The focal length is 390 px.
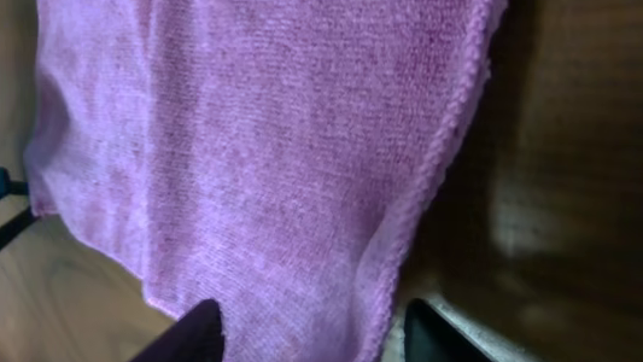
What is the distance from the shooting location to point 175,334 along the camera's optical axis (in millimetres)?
74

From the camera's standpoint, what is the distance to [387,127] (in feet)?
0.341

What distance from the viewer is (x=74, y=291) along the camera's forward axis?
263 mm

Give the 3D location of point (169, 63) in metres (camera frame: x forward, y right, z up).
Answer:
(0.159, -0.062, 0.048)

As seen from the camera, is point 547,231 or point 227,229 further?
point 227,229

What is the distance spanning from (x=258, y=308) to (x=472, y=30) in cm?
11.2

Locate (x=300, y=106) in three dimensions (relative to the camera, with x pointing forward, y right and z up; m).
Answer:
(0.123, -0.007, 0.023)

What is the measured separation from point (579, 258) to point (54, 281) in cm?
33.1

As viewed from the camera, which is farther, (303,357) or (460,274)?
(303,357)

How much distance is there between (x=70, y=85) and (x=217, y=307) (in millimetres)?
204

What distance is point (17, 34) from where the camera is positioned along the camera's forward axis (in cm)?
29.0

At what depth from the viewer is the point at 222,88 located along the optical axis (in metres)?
0.148

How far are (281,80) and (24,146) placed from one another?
0.280 meters

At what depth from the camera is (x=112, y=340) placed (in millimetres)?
232

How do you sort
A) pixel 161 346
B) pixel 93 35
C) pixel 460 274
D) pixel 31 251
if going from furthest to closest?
1. pixel 31 251
2. pixel 93 35
3. pixel 460 274
4. pixel 161 346

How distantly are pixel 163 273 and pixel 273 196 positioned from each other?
0.076 m

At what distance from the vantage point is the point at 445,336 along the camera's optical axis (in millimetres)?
74

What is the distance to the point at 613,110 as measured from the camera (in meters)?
0.079

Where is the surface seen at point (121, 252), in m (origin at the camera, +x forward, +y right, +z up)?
(0.208, -0.109, -0.039)

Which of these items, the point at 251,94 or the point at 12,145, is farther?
the point at 12,145

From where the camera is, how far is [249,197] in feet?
0.470

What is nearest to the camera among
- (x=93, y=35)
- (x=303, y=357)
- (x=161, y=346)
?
(x=161, y=346)
